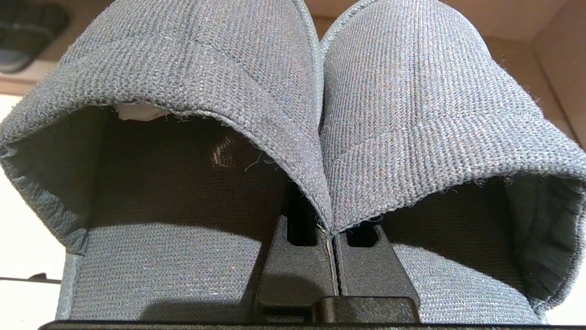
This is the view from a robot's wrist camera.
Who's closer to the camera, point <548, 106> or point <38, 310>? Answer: Point <38, 310>
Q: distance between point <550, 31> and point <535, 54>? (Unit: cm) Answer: 8.5 cm
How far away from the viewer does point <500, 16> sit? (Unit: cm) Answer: 105.8 cm
